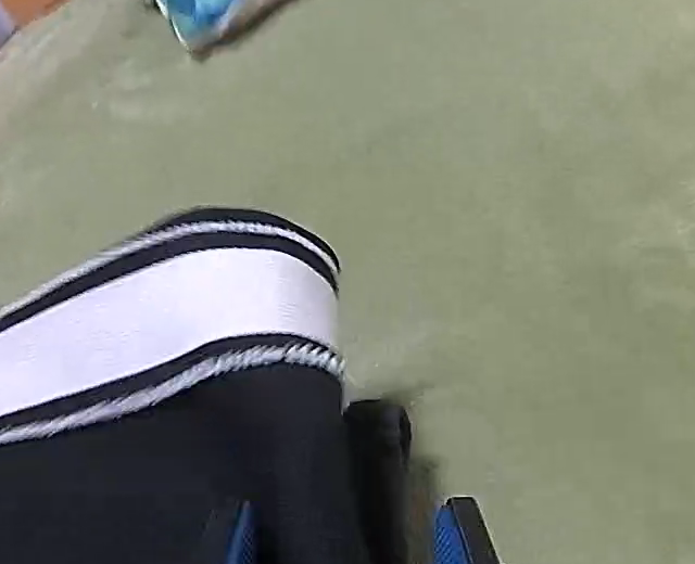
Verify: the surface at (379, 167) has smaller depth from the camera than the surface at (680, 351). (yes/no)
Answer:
no
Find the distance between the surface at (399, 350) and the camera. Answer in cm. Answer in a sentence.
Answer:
I'd estimate 24 centimetres.
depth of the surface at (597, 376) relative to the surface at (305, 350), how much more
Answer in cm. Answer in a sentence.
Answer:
The surface at (597, 376) is farther by 4 centimetres.
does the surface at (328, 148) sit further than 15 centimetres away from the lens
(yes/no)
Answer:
yes
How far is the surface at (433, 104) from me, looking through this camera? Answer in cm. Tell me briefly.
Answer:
34 centimetres, roughly.
